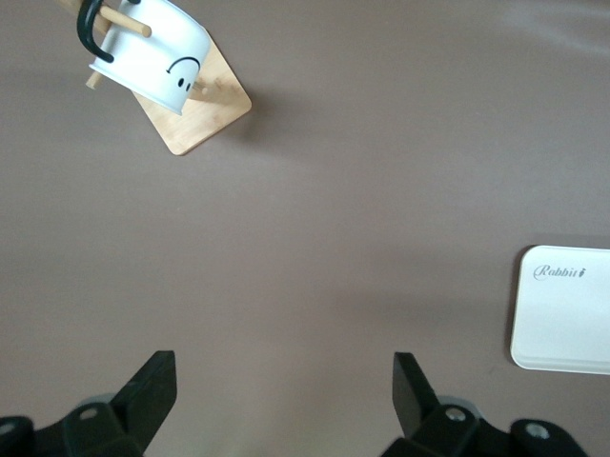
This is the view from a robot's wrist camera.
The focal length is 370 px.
how far is the cup near (152, 52) from the spot at (415, 24) in real life
Round it. Best guess: 45 centimetres.
How far is the spot at (83, 315) from the spot at (512, 373)? Round it. Close to 78 centimetres.
Find the depth of the cup near (152, 52). Round it. 34 centimetres.
